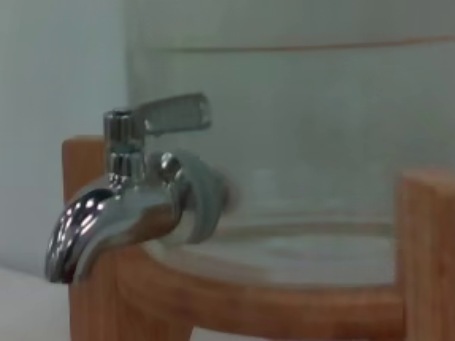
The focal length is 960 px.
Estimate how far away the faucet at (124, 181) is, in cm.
32.2
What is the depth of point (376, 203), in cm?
32.5
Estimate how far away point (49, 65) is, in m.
0.681
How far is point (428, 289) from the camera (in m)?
0.290
